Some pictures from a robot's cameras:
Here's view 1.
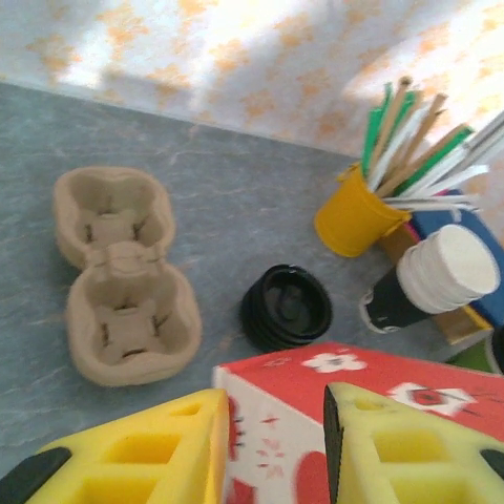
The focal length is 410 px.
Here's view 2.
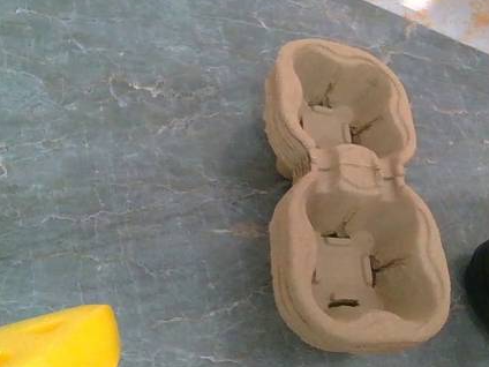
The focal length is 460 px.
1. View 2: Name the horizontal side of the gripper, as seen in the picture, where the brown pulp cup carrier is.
right
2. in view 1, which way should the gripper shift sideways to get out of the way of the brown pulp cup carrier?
right
